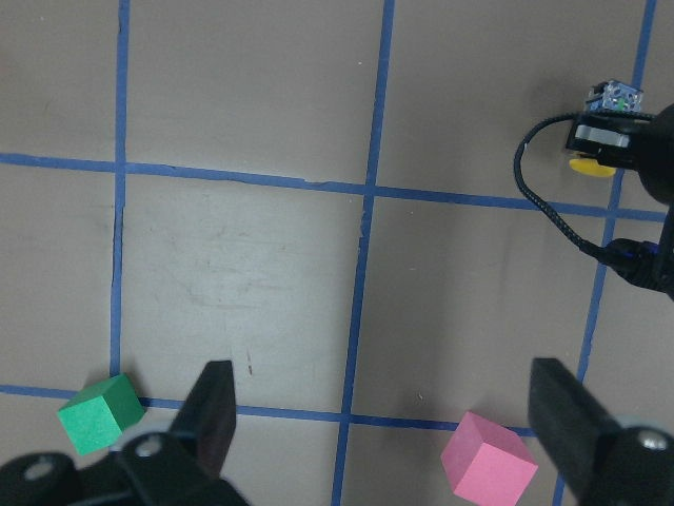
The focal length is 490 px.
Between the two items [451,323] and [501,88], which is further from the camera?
[451,323]

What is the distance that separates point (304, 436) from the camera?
51.1 cm

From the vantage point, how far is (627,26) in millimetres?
453

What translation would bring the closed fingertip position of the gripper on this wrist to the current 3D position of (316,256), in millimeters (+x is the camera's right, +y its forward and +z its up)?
(-40, 321, 33)

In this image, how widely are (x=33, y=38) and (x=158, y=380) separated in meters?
0.338

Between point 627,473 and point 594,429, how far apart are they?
0.77 inches

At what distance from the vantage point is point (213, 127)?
457 mm

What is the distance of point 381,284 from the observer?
1.594ft

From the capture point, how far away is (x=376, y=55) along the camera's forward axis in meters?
0.452

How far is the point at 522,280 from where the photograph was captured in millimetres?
490

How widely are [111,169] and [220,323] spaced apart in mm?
178

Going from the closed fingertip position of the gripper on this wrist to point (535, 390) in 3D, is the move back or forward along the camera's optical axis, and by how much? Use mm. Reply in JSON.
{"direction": "back", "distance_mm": 19}

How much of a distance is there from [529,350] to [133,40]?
48.1cm

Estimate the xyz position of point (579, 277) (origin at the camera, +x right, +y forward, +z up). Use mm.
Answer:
(234, 491, -27)

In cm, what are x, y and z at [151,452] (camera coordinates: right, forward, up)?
(-3.8, 9.7, -4.0)

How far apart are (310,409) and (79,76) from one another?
1.267 ft

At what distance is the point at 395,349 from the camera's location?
49.8 centimetres

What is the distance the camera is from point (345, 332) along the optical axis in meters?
0.493

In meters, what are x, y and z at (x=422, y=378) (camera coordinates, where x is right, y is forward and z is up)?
(0.079, 0.504, -0.131)

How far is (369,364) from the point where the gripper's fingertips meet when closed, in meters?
0.349

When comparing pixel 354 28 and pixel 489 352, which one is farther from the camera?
pixel 489 352

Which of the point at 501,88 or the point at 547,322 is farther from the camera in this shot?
the point at 547,322

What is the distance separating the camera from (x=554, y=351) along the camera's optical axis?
1.650 ft

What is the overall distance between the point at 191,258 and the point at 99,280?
0.092 m

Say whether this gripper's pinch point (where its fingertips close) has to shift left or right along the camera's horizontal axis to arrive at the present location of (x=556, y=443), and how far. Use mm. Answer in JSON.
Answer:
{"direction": "right", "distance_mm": 42}
